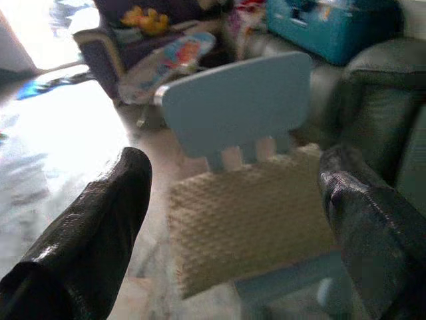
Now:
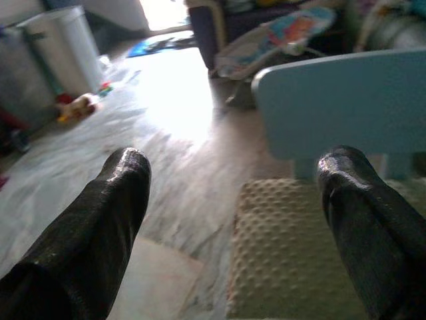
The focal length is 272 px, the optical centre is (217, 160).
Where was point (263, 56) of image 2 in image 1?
[163, 78]
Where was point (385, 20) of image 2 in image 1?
[252, 38]
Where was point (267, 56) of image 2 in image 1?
[166, 78]
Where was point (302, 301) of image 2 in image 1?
[237, 261]
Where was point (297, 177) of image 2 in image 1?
[211, 169]
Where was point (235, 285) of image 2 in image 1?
[182, 271]
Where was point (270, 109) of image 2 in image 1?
[176, 118]
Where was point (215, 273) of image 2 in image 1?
[164, 283]
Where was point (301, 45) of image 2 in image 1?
[193, 64]
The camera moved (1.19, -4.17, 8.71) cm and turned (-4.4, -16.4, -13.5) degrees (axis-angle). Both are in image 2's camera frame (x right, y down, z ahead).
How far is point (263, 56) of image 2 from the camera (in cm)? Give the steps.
In image 1: (163, 78)
Lens distortion: small
Corrected for the turn = (163, 78) rotated by (4.4, 16.4, 13.5) degrees = (264, 54)
Parallax in y = 54 - 56 = -2 px, too small to triangulate
Depth by eye ~ 130.2 cm
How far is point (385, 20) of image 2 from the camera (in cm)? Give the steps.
In image 1: (252, 38)
Lens distortion: small
Corrected for the turn = (252, 38) rotated by (4.4, 16.4, 13.5) degrees = (375, 21)
Parallax in x = 375 - 385 = -10 px
Pixels from centre = 375 - 217 = 158 px
Depth = (focal length * move right - pixels from centre * move ahead) / parallax = (272 * 1.19 - 158 * 8.71) / (-10) = (323.68 - 1376.18) / (-10) = -1052.5 / (-10) = 105.2 cm
